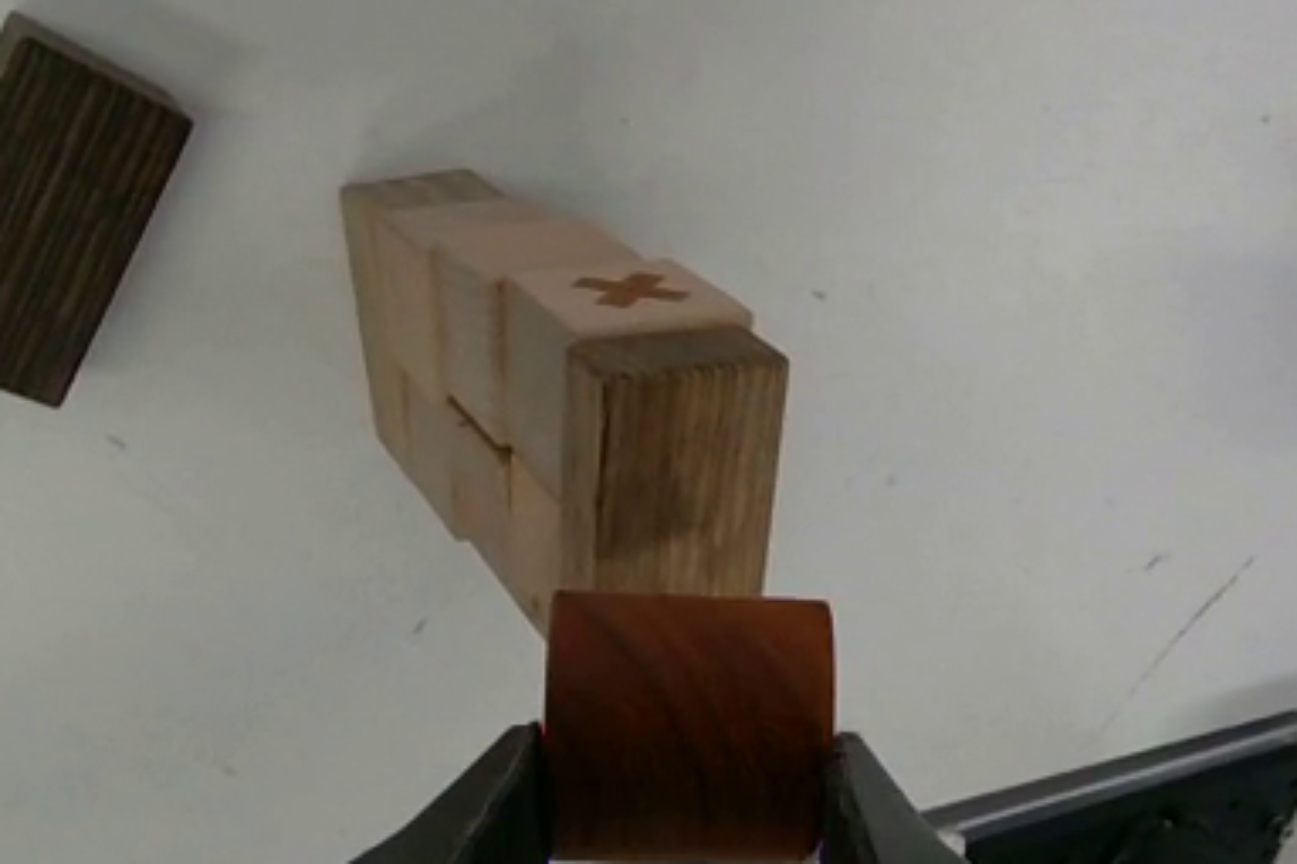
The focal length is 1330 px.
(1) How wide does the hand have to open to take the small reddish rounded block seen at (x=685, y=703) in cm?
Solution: 2.9 cm wide.
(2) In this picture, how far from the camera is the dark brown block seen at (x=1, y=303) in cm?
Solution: The dark brown block seen at (x=1, y=303) sits about 23.4 cm away.
